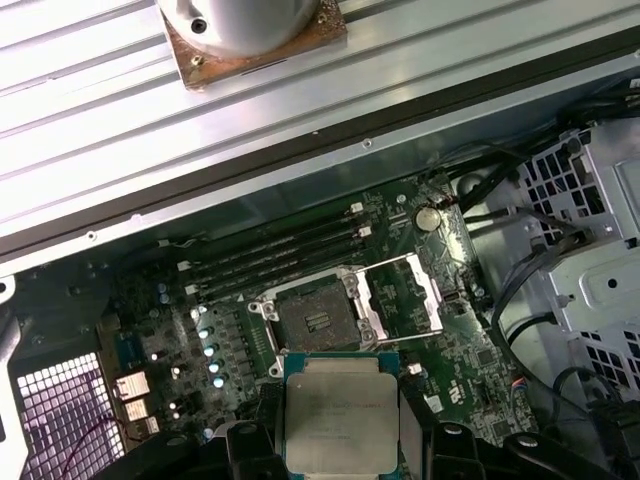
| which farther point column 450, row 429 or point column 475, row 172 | Point column 475, row 172. |
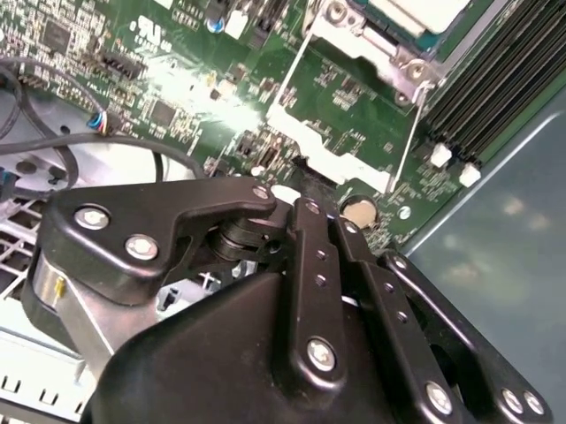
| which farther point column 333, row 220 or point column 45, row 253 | Point column 333, row 220. |
